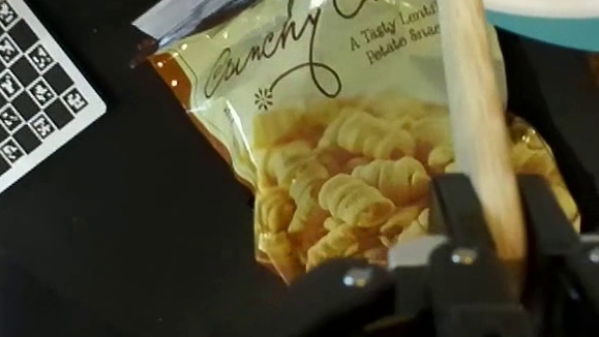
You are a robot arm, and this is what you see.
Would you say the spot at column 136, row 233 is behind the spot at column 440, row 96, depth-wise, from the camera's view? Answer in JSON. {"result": true}
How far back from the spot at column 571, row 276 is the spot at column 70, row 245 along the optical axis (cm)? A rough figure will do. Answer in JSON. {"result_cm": 55}
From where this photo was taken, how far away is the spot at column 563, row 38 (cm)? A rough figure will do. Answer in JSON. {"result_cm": 28}
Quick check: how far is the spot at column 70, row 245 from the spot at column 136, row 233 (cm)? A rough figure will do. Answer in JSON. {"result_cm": 7}
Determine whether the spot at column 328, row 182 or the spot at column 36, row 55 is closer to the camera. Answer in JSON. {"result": "spot at column 328, row 182"}
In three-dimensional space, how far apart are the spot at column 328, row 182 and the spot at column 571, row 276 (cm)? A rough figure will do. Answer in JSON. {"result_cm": 34}
